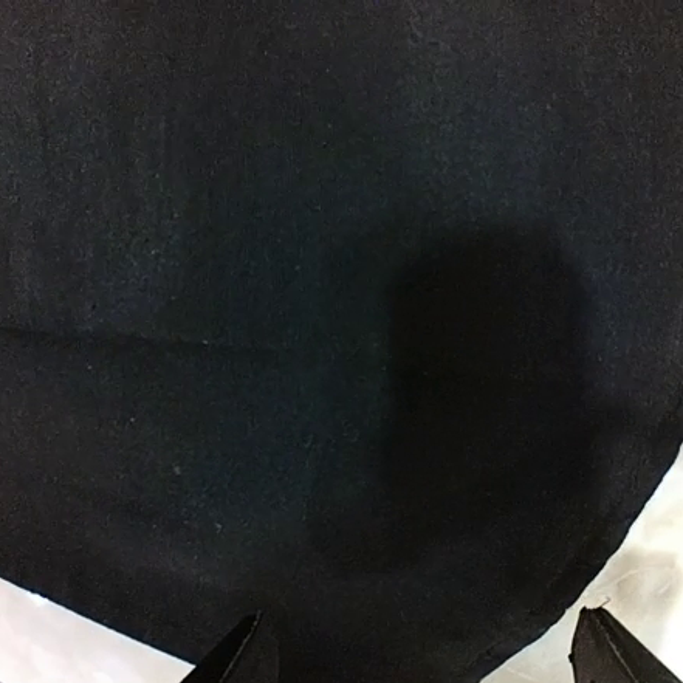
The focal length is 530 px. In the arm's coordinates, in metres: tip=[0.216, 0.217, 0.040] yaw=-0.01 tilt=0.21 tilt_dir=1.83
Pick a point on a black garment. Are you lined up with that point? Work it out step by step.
Black garment: pixel (332, 308)
Where the gripper would land: (429, 580)
Gap right in the picture ≈ -0.019 m
Gap up in the picture ≈ 0.061 m
Picture right, in the arm's axes = (cos(yaw), sin(yaw)) = (cos(-0.01), sin(-0.01)) = (1.000, -0.010)
Picture up, in the arm's axes = (-sin(yaw), cos(yaw)) = (0.010, 1.000)
Move = gap right * picture right + gap up * picture up = -0.019 * (1.000, -0.010) + 0.061 * (0.010, 1.000) = (-0.018, 0.061) m
New position = tip + move = (0.216, 0.217) + (-0.018, 0.061) = (0.198, 0.278) m
Length of the move = sqrt((-0.018)^2 + 0.061^2) = 0.064 m
Lined up (within 0.02 m)? 0.064 >= 0.02, so no
